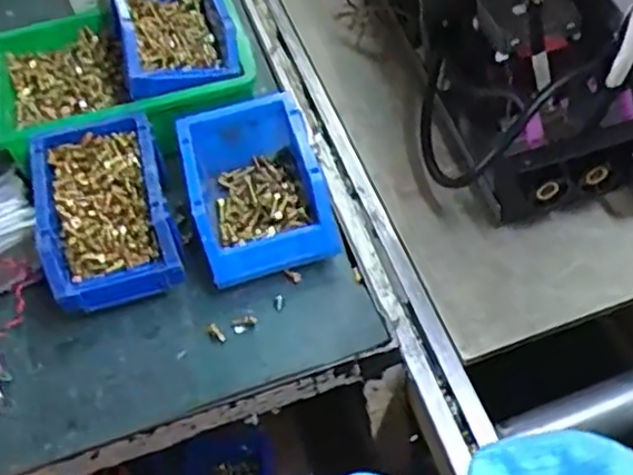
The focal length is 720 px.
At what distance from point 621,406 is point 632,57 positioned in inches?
10.80

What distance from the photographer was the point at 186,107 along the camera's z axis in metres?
0.67

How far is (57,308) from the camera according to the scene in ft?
2.00

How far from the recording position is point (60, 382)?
22.79 inches

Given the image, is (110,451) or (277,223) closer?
(110,451)

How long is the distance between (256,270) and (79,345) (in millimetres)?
155

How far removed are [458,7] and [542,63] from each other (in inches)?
6.45

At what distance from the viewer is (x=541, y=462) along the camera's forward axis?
321 millimetres

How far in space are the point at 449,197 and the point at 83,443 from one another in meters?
0.38

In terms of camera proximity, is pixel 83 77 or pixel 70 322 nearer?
pixel 70 322

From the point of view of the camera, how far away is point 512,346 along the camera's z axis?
0.57 m

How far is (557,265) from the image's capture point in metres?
0.61

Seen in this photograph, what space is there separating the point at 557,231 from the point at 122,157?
0.39 m

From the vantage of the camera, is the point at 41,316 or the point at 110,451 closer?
the point at 110,451

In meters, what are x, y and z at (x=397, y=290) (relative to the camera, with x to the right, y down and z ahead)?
(0.071, 0.047, 0.623)

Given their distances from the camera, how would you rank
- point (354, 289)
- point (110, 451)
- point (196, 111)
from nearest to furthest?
1. point (110, 451)
2. point (354, 289)
3. point (196, 111)

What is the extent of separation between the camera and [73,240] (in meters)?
0.60

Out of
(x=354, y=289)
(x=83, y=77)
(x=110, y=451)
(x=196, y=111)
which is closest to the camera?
(x=110, y=451)

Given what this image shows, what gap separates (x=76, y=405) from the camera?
22.21 inches

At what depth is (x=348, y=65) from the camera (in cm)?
85.9

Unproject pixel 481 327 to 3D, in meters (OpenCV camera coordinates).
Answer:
(0.137, 0.075, 0.588)

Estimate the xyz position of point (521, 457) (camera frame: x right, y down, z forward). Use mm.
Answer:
(95, 102, 324)

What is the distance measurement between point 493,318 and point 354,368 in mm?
126
